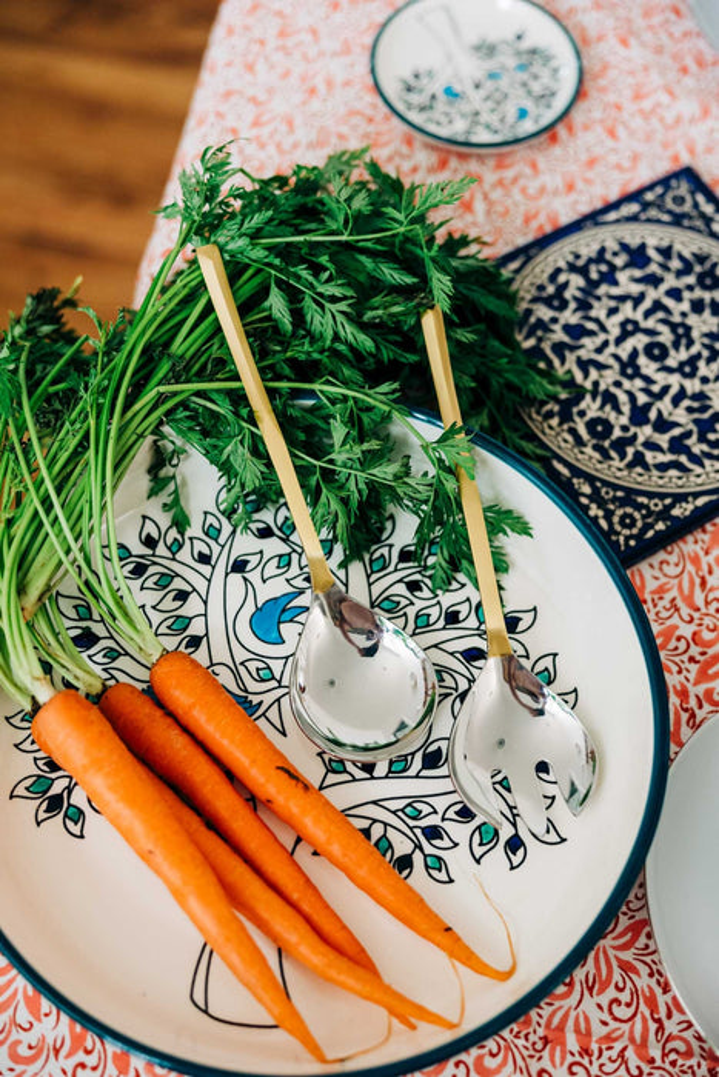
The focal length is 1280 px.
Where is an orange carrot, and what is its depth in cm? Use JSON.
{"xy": [159, 843], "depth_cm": 52.5}
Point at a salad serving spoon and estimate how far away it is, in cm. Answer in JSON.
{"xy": [505, 685], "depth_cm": 56.2}
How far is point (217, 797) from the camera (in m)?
0.55
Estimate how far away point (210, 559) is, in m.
0.61
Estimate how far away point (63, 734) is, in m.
0.54
